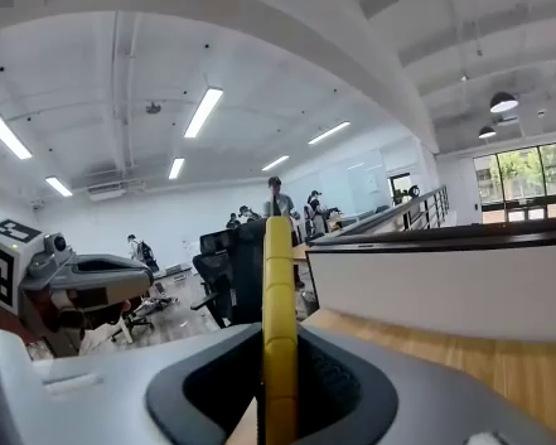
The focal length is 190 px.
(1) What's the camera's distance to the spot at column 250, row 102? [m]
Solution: 3.752
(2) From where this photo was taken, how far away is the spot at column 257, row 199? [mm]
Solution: 6531
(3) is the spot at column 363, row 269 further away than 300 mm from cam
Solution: yes
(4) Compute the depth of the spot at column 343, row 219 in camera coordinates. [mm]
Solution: 4943
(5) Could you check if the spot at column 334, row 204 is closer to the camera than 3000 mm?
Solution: no
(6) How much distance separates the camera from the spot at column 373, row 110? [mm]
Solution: 4454
